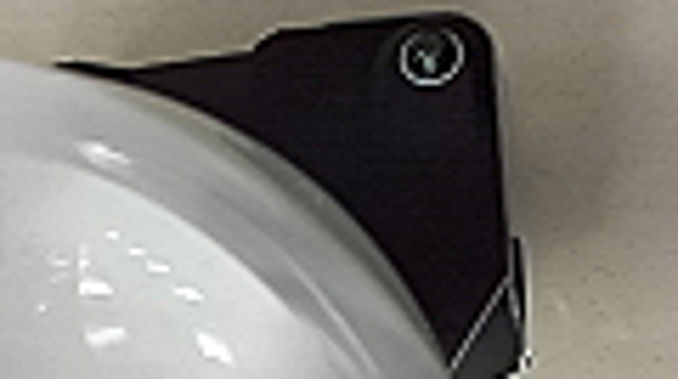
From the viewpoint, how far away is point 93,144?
132 millimetres

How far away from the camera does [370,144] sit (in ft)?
1.463

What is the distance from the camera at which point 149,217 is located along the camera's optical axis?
6.24 inches

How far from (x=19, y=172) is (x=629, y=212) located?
2.202ft

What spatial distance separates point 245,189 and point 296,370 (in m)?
0.063

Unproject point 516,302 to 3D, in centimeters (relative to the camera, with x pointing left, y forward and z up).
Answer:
(-13.8, 40.2, -8.8)

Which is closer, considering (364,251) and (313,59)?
(364,251)

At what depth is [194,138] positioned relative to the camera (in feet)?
0.455

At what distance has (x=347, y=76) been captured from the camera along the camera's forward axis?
47.1 cm

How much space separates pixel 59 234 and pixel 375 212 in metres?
0.294

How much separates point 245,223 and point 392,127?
0.329 m

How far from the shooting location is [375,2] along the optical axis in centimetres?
63.9

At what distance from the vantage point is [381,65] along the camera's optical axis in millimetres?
467

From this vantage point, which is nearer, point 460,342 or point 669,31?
point 460,342

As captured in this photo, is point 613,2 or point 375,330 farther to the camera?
point 613,2

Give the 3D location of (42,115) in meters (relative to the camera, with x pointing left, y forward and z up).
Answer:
(0.080, 0.134, 0.020)

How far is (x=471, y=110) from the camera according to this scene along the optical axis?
0.441 m

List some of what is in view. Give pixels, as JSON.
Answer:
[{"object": "white bowl", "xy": [81, 313]}]
